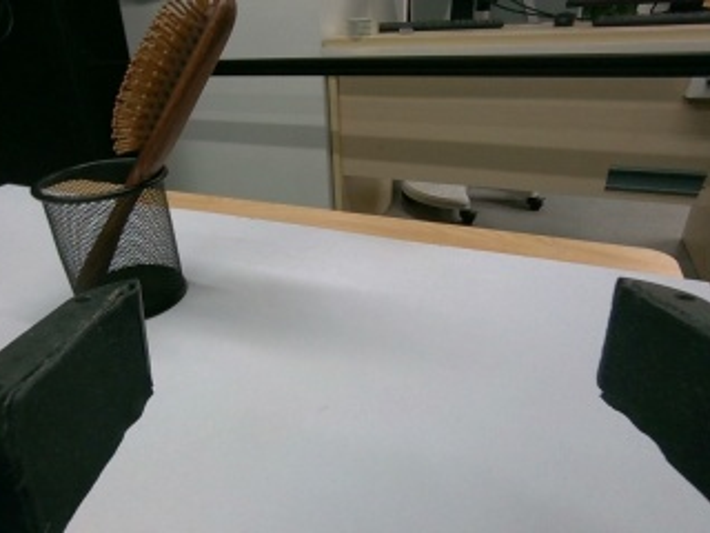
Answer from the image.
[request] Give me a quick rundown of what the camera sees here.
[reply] A wooden-handled hairbrush stands in a black mesh cup on a white-covered table, off to the left. Two dark gripper jaws come in from the left and right edges. Behind the table there's a light wood desk and part of a wheeled chair base.
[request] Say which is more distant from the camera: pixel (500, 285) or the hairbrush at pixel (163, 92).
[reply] Measured from the camera, the farther of pixel (500, 285) and the hairbrush at pixel (163, 92) is pixel (500, 285).
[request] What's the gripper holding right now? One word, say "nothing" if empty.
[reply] Nothing
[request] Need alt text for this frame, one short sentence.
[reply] An open gripper over a white tabletop with a hairbrush in a black mesh cup.
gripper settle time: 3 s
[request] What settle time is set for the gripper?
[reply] 3 seconds
